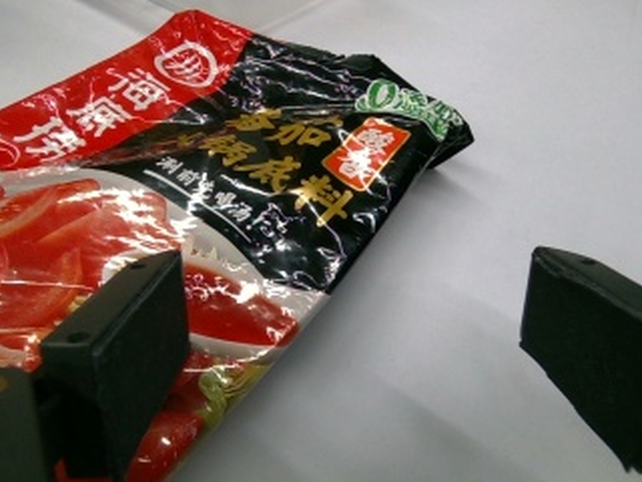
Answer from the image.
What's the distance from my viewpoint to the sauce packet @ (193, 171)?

5.3 in

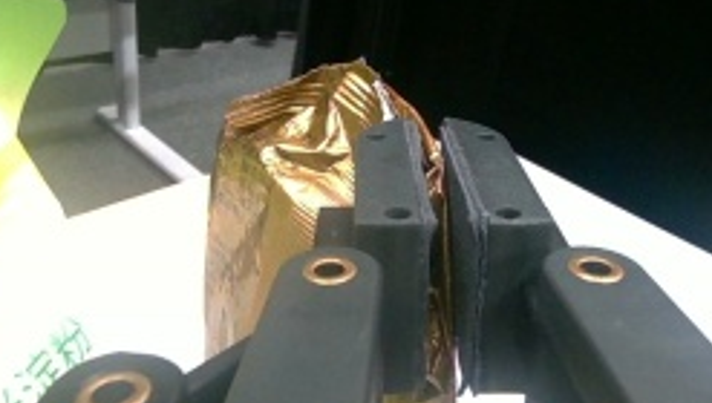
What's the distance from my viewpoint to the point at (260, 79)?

89.7 in

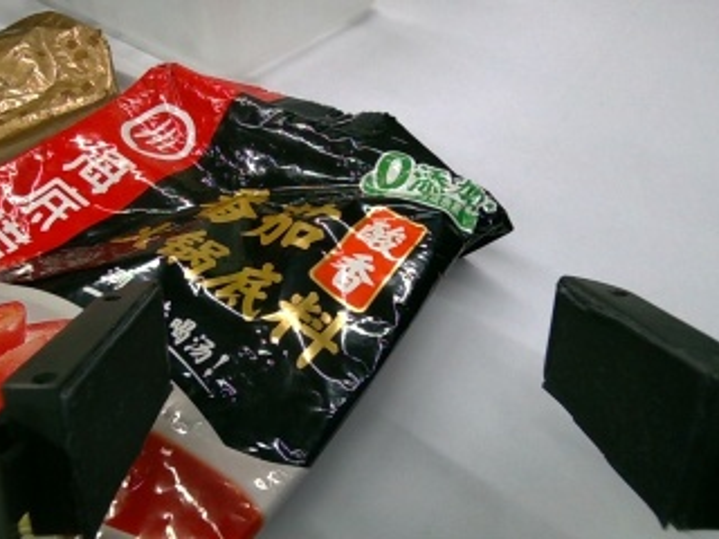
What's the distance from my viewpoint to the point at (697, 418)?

2.7 in

